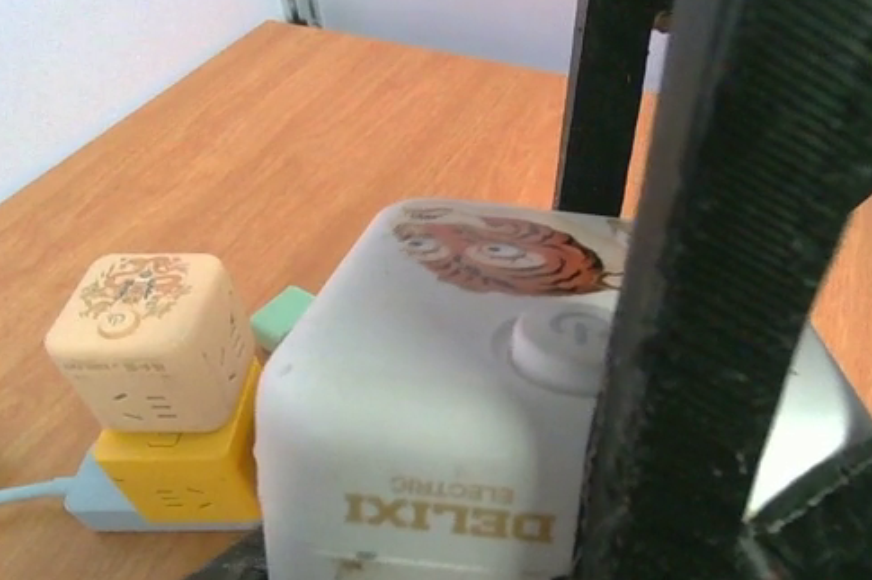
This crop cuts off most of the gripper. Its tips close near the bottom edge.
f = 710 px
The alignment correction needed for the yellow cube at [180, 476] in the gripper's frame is 0.157 m left and 0.127 m down.
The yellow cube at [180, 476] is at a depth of 0.306 m.
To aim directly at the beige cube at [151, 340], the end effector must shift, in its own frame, down.
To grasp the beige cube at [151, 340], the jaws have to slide left.
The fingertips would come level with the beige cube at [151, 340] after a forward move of 0.159 m.
